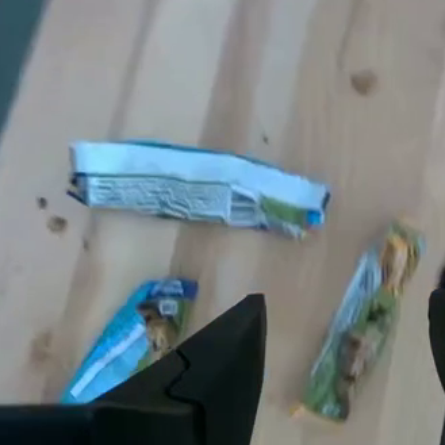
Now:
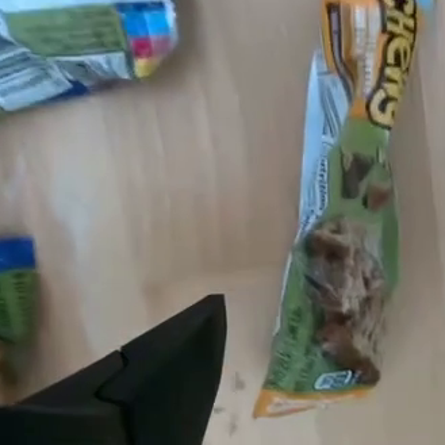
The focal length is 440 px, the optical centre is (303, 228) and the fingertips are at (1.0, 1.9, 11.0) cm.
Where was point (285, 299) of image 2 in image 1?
[323, 357]
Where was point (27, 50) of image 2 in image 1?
[258, 207]
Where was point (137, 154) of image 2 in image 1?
[270, 265]
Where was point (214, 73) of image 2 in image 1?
[321, 243]
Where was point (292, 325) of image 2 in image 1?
[323, 372]
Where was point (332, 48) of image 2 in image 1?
[383, 258]
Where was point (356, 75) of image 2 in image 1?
[391, 273]
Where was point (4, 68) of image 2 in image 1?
[239, 208]
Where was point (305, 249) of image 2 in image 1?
[340, 337]
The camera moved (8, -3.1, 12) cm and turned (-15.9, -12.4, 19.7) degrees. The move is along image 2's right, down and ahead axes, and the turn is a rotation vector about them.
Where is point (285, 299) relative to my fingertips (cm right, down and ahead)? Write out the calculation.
In image 1: (323, 357)
Lens distortion: small
Without the rotation = (323, 357) rotated by (15.9, 12.4, -19.7) degrees = (439, 205)
Disparity in x = 439 − 285 = 154 px
Pixels from centre = 439 − 303 = 136 px
Depth = (focal length × move right − pixels from centre × move ahead) ÷ disparity = (440 × 8 − 136 × 12) ÷ 154 = (3520 − 1632) ÷ 154 = 1888 ÷ 154 = 12.3 cm
Right of the camera = (x − centre x) × depth ÷ focal length = (285 − 303) × 12.3 ÷ 440 = -0.5 cm
Down from the camera = (y − centre y) × depth ÷ focal length = (299 − 228) × 12.3 ÷ 440 = 2.0 cm
Offset = (right, down, depth) − fingertips = (-0.5, 2.0, 12.3) − (1.0, 1.9, 11.0) = (-1.5, 0.1, 1.3) cm
If I closed now, would that point be between the fingertips? maybe
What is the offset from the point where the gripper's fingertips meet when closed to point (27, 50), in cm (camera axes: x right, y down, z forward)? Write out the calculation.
In image 1: (258, 207)
Lens distortion: small
Without the rotation = (258, 207) rotated by (15.9, 12.4, -19.7) degrees = (326, 83)
Disparity in x = 326 − 27 = 299 px
Pixels from centre = 326 − 303 = 23 px
Depth = (focal length × move right − pixels from centre × move ahead) ÷ disparity = (440 × 8 − 23 × 12) ÷ 299 = (3520 − 276) ÷ 299 = 3244 ÷ 299 = 10.8 cm
Right of the camera = (x − centre x) × depth ÷ focal length = (27 − 303) × 10.8 ÷ 440 = -6.8 cm
Down from the camera = (y − centre y) × depth ÷ focal length = (50 − 228) × 10.8 ÷ 440 = -4.4 cm
Offset = (right, down, depth) − fingertips = (-6.8, -4.4, 10.8) − (1.0, 1.9, 11.0) = (-7.8, -6.3, -0.2) cm
If I closed now, would that point be between the fingertips? no
